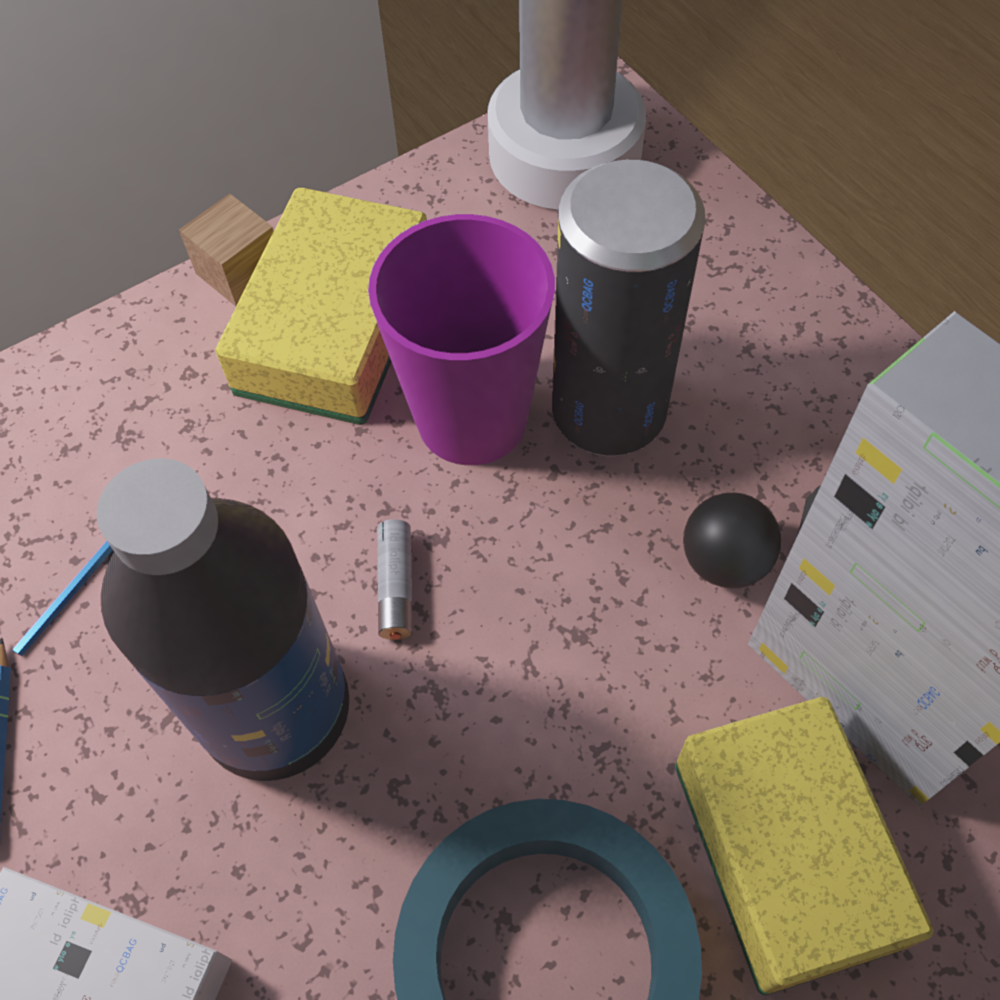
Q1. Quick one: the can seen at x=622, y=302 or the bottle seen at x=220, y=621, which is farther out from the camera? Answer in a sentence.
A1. The can is further.

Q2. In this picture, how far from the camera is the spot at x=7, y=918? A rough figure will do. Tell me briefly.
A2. Close to 0.39 metres.

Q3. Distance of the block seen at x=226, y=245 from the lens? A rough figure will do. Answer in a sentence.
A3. The camera is 0.53 metres from the block seen at x=226, y=245.

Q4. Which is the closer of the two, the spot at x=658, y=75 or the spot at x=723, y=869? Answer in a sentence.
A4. I'd say the spot at x=723, y=869.

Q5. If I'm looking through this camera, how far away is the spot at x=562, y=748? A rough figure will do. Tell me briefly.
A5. Estimated at 0.44 metres.

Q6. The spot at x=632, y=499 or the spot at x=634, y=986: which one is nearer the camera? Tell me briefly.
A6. Looks like the spot at x=634, y=986.

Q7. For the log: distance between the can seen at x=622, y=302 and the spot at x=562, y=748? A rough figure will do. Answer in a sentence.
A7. The distance is about 0.17 metres.

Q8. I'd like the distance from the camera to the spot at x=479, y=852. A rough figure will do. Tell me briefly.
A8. 0.40 metres, roughly.

